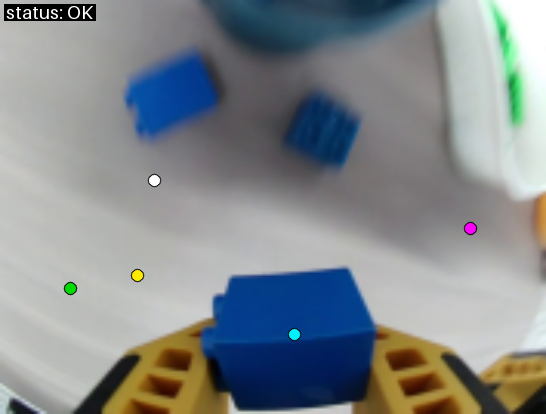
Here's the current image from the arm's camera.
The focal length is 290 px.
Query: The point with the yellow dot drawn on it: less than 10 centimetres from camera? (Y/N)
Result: N
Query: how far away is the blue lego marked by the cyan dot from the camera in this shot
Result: approximately 6.0 centimetres
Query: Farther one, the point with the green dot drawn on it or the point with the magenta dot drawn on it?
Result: the point with the magenta dot drawn on it
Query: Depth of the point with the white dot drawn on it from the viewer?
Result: approximately 13.9 centimetres
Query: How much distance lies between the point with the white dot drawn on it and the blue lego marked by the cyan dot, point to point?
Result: approximately 11.2 centimetres
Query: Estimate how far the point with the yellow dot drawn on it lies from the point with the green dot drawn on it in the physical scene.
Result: approximately 4.7 centimetres
